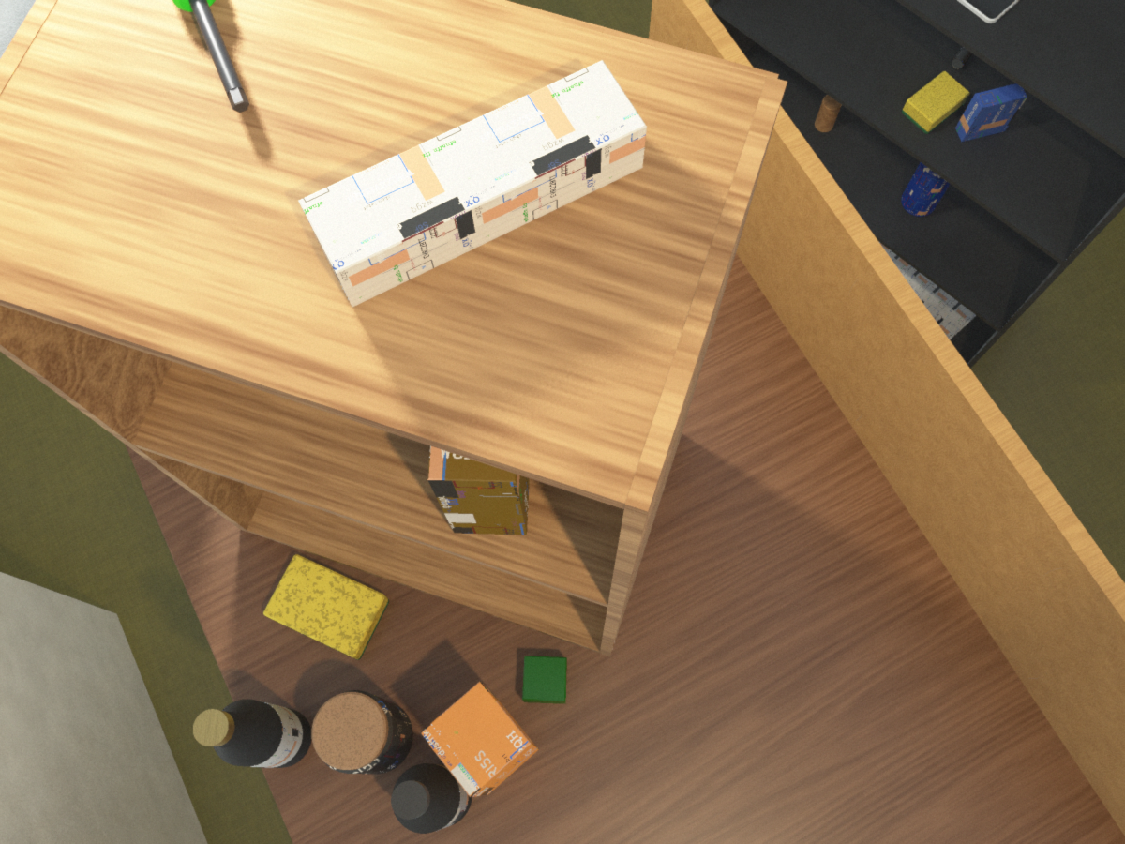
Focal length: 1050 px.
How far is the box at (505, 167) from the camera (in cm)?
54.2
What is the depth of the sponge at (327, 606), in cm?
114.9
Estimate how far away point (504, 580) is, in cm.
114.1
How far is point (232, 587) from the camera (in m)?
1.154
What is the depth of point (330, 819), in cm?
107.5
